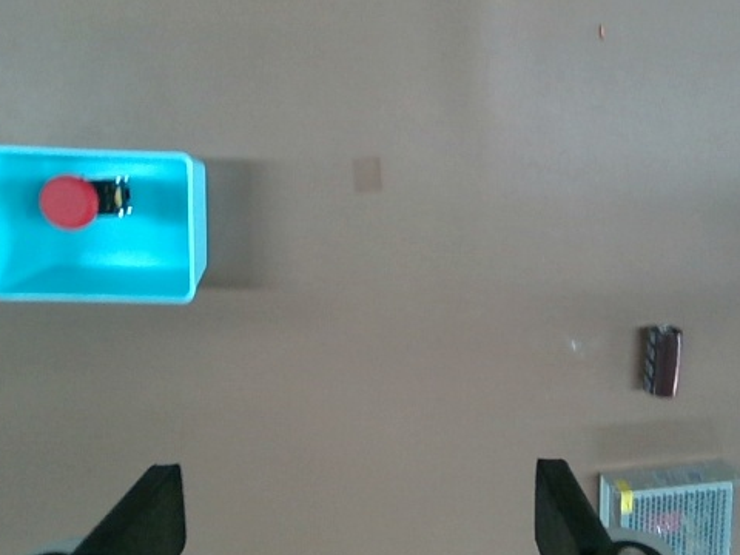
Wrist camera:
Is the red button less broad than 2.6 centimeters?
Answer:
no
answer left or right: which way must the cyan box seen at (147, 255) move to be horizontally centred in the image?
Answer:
right
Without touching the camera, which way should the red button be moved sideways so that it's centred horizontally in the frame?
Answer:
right
